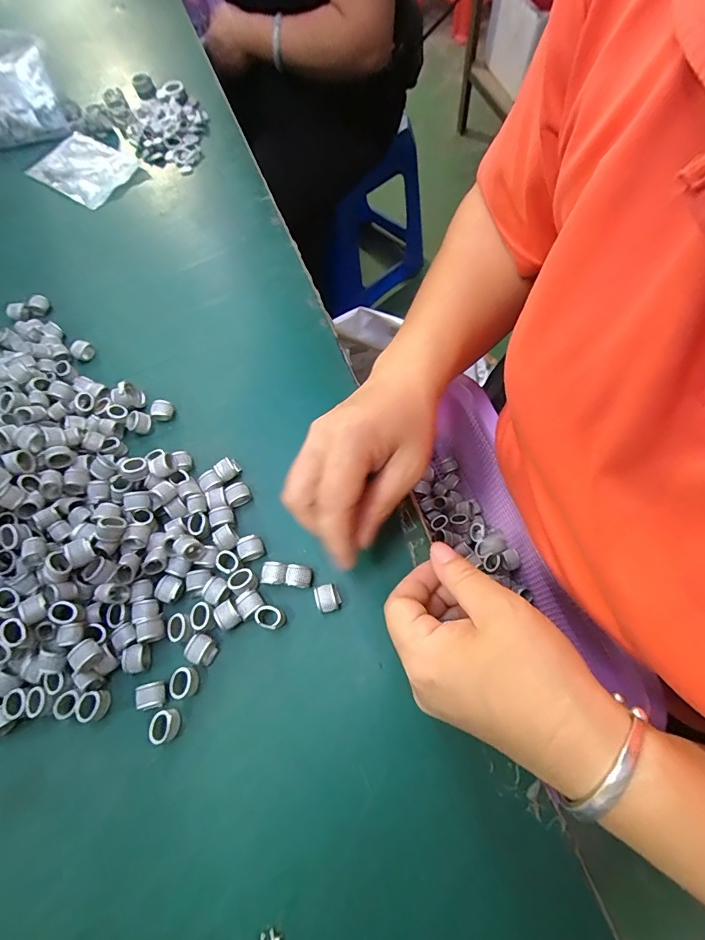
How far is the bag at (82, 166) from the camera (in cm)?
46.3
